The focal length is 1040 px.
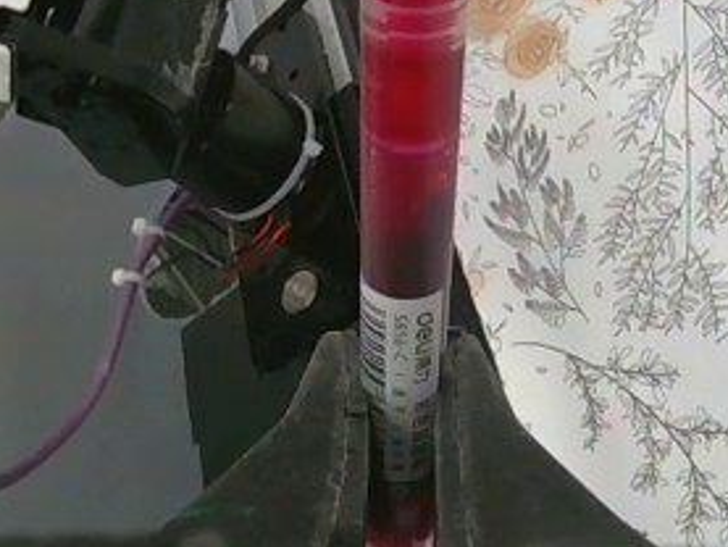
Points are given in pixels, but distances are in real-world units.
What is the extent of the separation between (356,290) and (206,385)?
8.9cm

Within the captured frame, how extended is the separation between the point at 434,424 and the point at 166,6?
309 mm

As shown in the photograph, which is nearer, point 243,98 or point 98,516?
point 243,98

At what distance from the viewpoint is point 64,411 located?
21.16 inches

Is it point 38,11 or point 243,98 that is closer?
point 38,11

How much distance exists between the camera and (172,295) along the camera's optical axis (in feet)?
1.687

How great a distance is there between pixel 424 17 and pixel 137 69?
0.311m

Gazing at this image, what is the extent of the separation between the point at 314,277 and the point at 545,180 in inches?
4.43

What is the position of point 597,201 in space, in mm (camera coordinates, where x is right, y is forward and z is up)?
(84, 365, 26)

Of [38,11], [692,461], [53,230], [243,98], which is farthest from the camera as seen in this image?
[53,230]

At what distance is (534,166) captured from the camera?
0.390 meters

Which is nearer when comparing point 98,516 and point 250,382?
point 250,382

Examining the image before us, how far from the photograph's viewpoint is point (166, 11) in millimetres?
385

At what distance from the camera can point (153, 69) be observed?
0.383m

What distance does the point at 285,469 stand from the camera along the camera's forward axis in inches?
3.79

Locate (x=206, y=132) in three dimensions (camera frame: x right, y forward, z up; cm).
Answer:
(-6.5, 43.0, 5.8)

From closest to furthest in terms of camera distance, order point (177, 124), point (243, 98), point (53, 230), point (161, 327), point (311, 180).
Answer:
point (177, 124), point (243, 98), point (311, 180), point (161, 327), point (53, 230)

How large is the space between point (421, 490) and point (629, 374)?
22.2cm

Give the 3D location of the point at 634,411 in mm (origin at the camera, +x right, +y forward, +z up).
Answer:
(85, 323, -43)

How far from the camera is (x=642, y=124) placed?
0.365 meters

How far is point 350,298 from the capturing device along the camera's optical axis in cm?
42.6

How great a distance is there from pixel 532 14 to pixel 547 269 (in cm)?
12.1

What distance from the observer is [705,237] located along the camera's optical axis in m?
0.330
